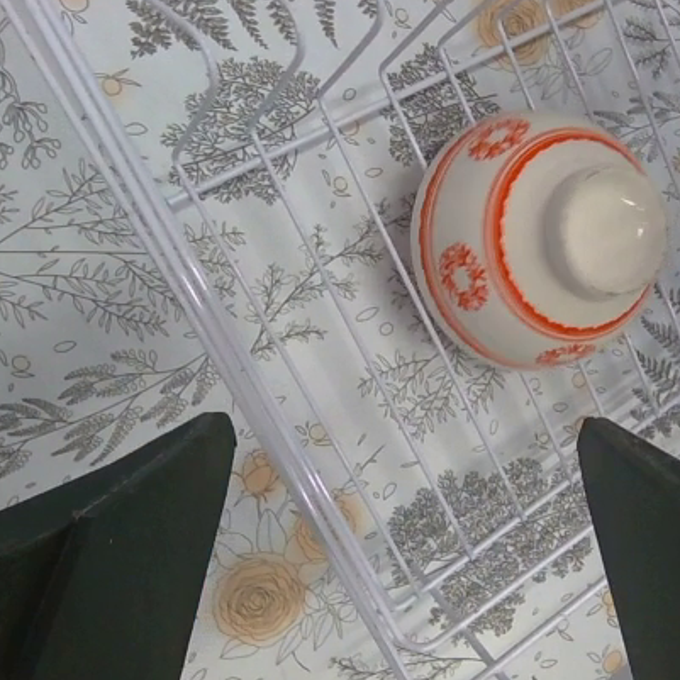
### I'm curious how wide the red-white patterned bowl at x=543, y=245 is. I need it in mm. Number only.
100

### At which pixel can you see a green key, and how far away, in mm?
Green key not visible

